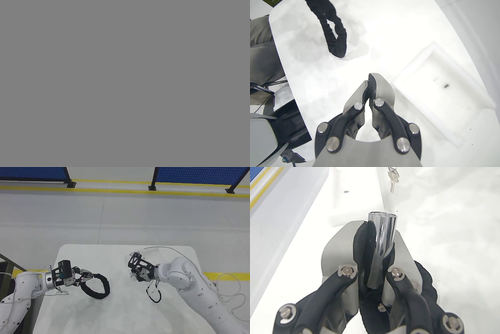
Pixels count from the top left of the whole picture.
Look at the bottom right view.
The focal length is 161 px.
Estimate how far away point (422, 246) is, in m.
0.354
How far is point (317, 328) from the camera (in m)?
0.064
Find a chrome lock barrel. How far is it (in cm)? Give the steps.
Position in the image: (383, 236)
Edges: (381, 283), (382, 212)
Apparent span = √((382 - 381)² + (283 - 212)²) = 71 px
True span ≈ 4.9 cm
Distance = focal length · true span / apparent span = 161 · 4.9 / 71 = 11.1 cm
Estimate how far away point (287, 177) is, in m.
2.074
